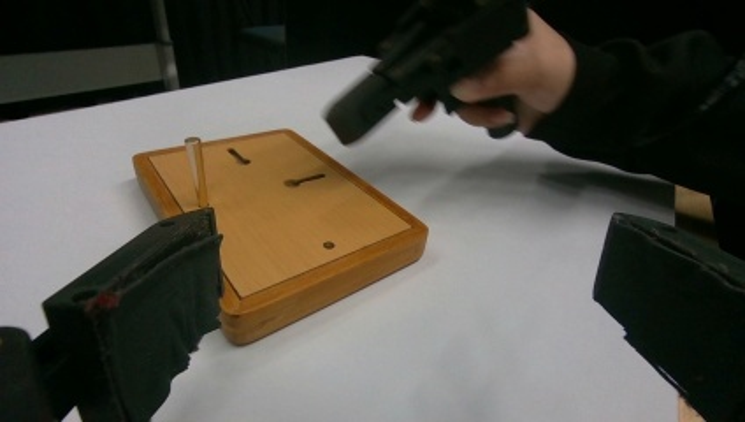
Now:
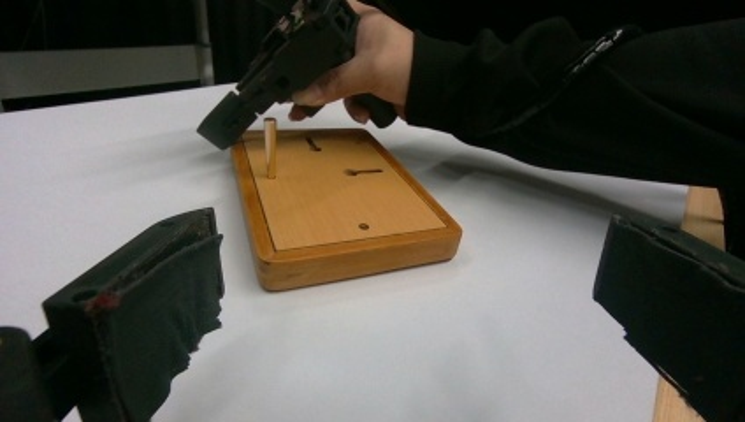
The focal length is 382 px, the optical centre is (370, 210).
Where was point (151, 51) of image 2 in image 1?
[108, 53]
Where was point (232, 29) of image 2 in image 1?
[194, 24]
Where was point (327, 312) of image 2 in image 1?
[311, 360]
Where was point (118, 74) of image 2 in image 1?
[73, 79]
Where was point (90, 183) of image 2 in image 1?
[26, 220]
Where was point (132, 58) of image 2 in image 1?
[87, 61]
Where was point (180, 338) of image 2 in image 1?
on the gripper
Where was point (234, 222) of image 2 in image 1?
hidden
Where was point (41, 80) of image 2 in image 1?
out of view
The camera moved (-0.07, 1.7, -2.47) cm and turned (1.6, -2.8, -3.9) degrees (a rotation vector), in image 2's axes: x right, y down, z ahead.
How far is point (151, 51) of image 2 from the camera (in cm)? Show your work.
Match in image 1: (108, 53)
Lens distortion: small
Without the rotation = (108, 53) rotated by (-1.6, 2.8, 3.9) degrees = (148, 54)
Shift in x = 148 - 151 = -3 px, too small to triangulate
Depth by eye: about 143.8 cm
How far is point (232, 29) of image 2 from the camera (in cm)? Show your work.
Match in image 1: (194, 24)
Lens distortion: small
Without the rotation = (194, 24) rotated by (-1.6, 2.8, 3.9) degrees = (230, 30)
Shift in x = 230 - 232 = -2 px, too small to triangulate
Depth by eye: about 182.7 cm
